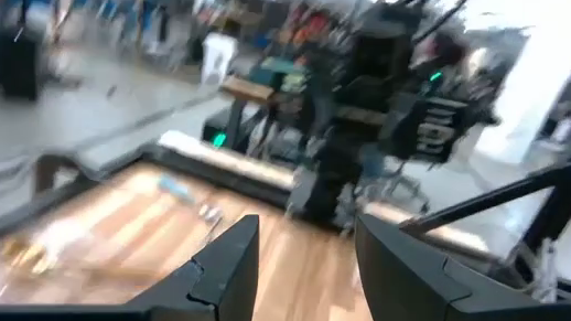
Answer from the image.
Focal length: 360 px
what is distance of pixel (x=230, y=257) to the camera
approximately 7 cm
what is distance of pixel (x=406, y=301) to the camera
approximately 7 cm
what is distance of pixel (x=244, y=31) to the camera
approximately 505 cm
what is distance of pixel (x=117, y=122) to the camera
approximately 311 cm
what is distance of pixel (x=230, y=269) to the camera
approximately 7 cm
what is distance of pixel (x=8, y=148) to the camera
approximately 225 cm
